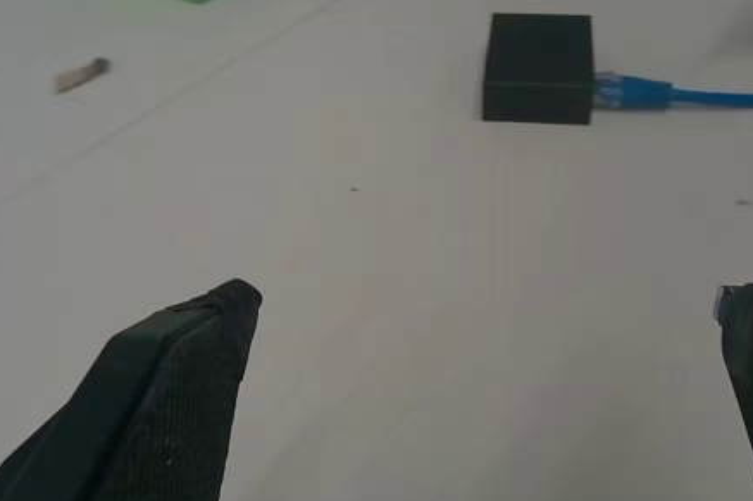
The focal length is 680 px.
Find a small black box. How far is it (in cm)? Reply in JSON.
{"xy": [540, 66], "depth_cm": 26.3}
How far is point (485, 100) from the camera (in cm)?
26.6
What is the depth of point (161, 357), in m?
0.073
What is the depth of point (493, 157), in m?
0.257
